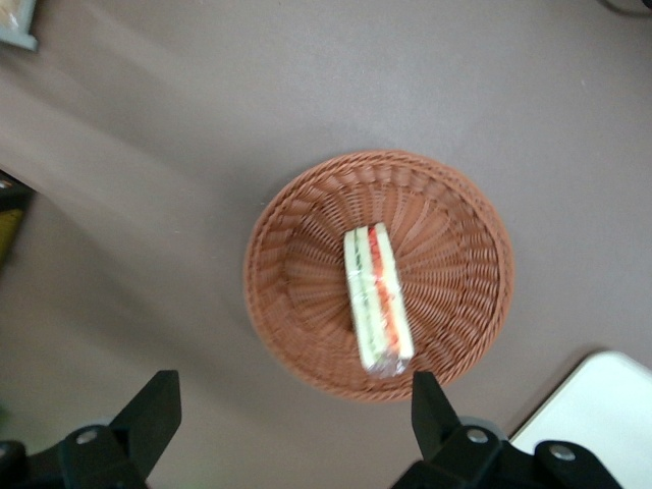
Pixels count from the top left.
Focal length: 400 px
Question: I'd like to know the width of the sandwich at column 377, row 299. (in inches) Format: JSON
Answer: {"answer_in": 2.1}

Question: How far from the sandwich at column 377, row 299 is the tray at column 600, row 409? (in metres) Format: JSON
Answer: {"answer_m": 0.371}

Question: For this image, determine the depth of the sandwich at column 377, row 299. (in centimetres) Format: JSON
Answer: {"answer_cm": 40.0}

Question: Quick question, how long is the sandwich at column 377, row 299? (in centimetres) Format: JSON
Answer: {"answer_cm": 16.1}

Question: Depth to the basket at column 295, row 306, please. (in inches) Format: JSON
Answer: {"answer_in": 19.3}

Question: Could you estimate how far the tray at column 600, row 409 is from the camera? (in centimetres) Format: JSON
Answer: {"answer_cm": 52.2}

